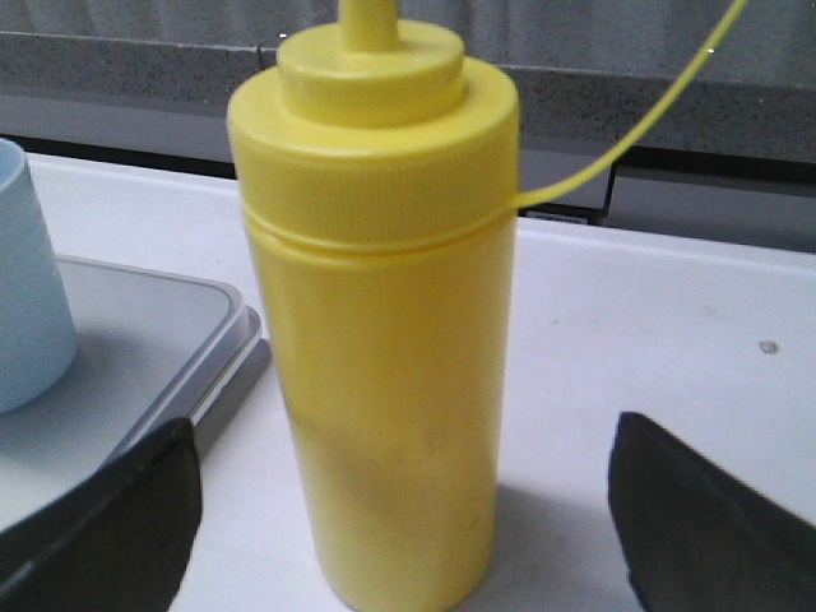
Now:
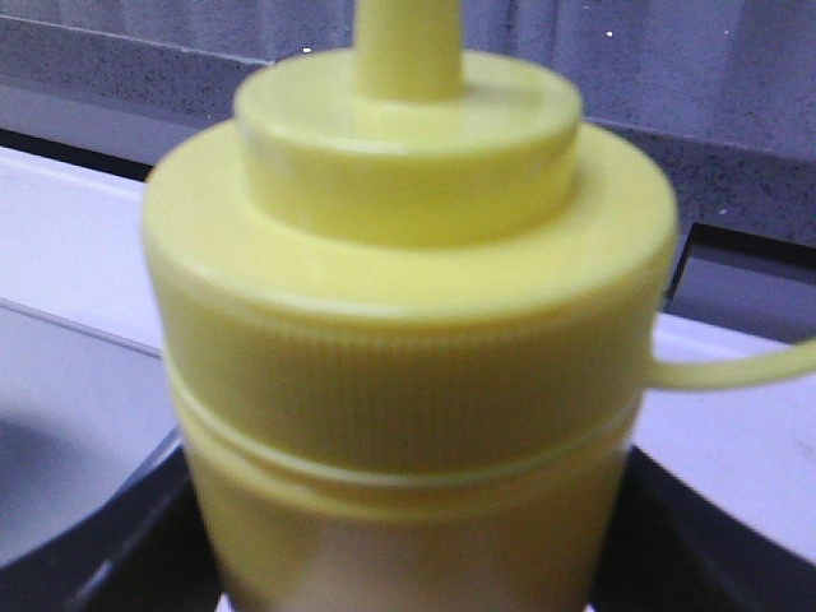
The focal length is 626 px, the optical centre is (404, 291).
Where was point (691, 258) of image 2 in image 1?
[617, 177]
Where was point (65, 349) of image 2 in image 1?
[127, 288]
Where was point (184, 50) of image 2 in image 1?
[179, 45]
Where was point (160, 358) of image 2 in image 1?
[201, 286]
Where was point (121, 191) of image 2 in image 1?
[137, 176]
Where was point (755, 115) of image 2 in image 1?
[655, 50]
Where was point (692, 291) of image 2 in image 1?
[620, 207]
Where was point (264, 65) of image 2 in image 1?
[249, 51]
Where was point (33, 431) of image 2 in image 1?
[118, 341]
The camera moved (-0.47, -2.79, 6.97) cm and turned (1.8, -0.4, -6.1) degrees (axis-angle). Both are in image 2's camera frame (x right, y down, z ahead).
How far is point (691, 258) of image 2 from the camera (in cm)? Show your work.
Match in image 1: (617, 177)
Lens distortion: small
With the camera's turn undone = (617, 177) rotated by (-1.8, 0.4, 6.1) degrees = (631, 220)
Shift in x = 631 - 691 = -60 px
Pixels from centre = 631 - 404 = 227 px
Depth = (focal length · move right - pixels from centre · move ahead) / shift = (626 · (-0.47) - 227 · 6.97) / (-60) = (-294.22 - 1582.19) / (-60) = -1876.41 / (-60) = 31.3 cm
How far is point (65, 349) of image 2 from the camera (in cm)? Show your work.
Match in image 1: (127, 288)
Lens distortion: small
With the camera's turn undone = (127, 288) rotated by (-1.8, 0.4, 6.1) degrees = (133, 279)
Shift in y = 279 - 349 = -70 px
Pixels from centre = 279 - 291 = -12 px
Depth = (focal length · move down - pixels from centre · move ahead) / shift = (626 · (-2.79) - (-12) · 6.97) / (-70) = (-1746.54 - (-83.64)) / (-70) = -1662.9 / (-70) = 23.8 cm
